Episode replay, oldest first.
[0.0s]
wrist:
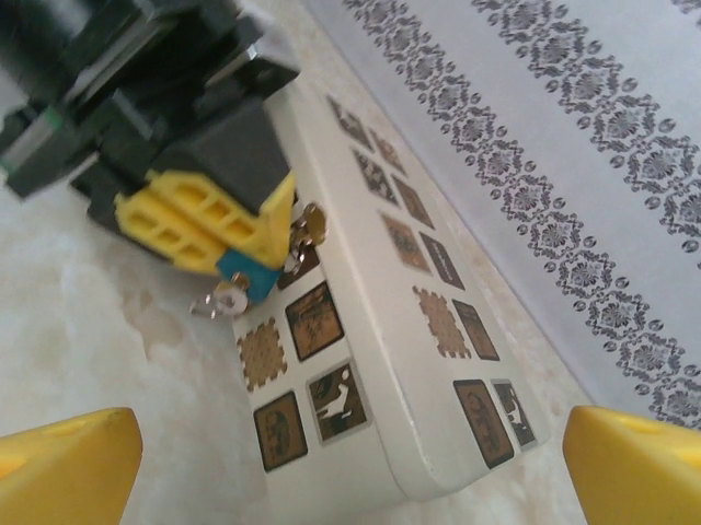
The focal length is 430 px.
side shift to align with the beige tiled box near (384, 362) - 1.3 centimeters right
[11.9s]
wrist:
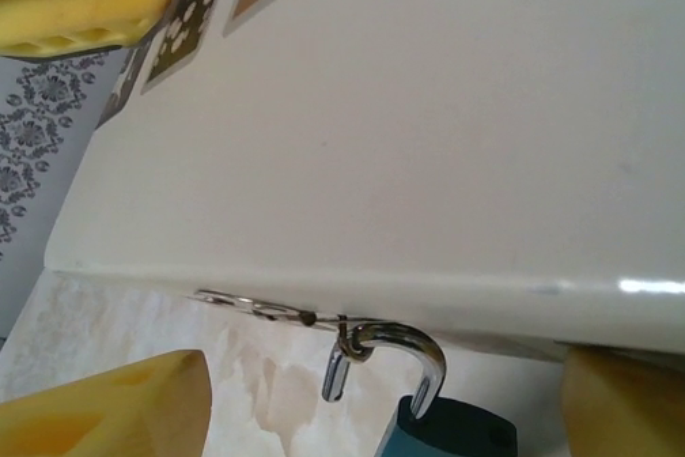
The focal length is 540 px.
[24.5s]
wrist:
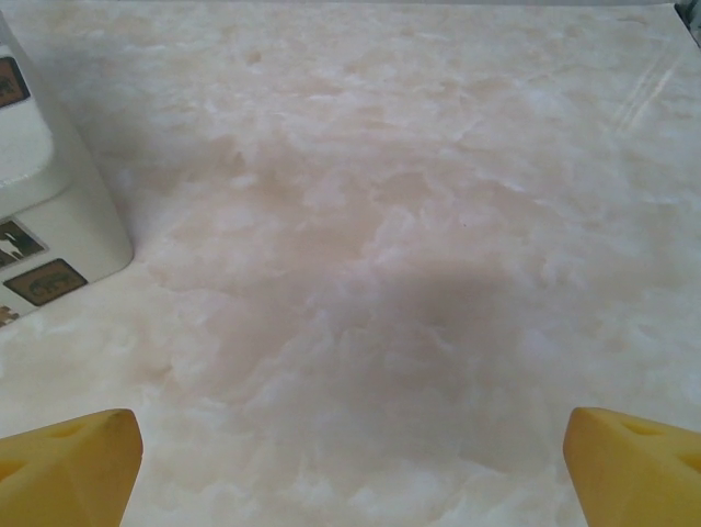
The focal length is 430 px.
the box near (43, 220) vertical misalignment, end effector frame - 0.7 centimeters up
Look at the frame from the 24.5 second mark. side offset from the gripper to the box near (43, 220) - 14.1 centimeters left
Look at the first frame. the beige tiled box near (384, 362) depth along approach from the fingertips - 6.8 centimeters
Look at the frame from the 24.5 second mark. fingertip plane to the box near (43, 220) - 11.8 centimeters
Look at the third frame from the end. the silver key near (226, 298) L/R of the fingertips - Left
